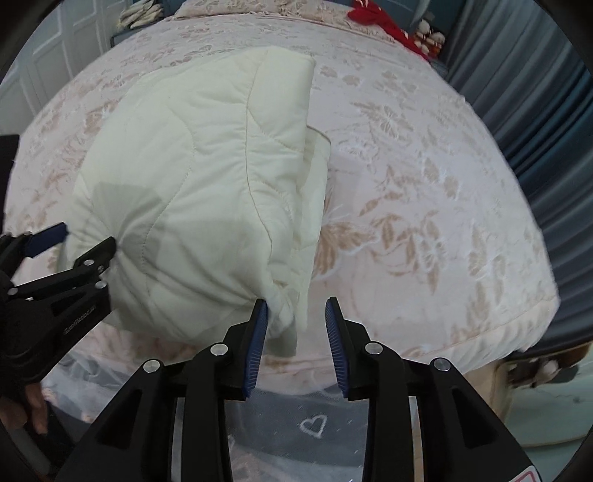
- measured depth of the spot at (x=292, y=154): 15.3 cm
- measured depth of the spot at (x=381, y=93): 47.0 cm
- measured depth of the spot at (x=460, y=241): 30.3 cm
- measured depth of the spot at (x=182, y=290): 13.3 cm
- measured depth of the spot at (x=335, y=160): 31.4 cm
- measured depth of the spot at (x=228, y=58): 14.7 cm
